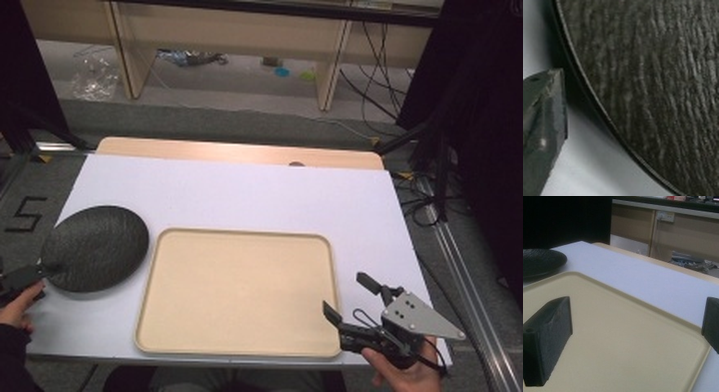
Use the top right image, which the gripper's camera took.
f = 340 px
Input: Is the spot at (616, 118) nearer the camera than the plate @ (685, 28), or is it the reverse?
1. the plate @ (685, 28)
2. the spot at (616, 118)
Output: 2. the spot at (616, 118)
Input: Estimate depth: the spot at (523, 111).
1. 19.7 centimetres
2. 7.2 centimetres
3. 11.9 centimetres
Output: 2. 7.2 centimetres
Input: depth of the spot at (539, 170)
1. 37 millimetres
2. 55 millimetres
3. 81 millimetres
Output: 3. 81 millimetres
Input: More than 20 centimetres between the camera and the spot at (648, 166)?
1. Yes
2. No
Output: 2. No
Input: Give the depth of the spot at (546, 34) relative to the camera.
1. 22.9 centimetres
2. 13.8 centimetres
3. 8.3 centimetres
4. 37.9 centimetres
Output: 2. 13.8 centimetres
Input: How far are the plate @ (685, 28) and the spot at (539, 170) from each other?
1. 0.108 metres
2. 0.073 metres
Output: 1. 0.108 metres
